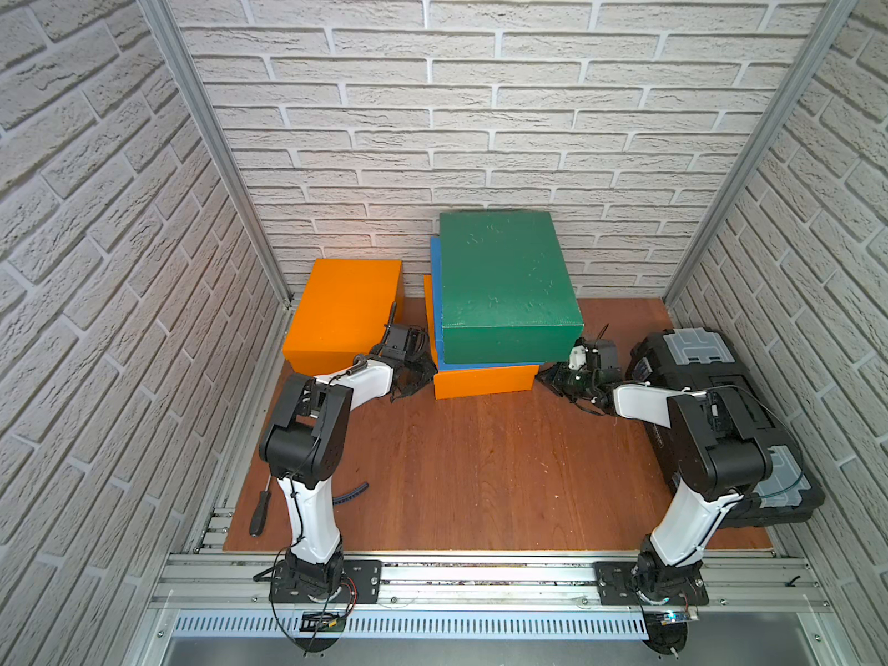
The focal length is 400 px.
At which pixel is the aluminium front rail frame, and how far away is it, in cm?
(468, 597), 74.9 cm
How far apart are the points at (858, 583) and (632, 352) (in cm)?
54.4
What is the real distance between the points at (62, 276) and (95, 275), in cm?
5.2
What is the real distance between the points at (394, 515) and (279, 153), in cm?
84.8
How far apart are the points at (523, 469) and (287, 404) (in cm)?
56.1
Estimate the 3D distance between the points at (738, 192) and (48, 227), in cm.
129.8
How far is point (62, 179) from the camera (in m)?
0.547
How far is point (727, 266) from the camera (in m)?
1.007
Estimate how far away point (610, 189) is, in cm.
100.6
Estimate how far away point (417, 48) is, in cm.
76.5
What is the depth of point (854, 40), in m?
0.690
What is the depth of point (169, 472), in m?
0.776
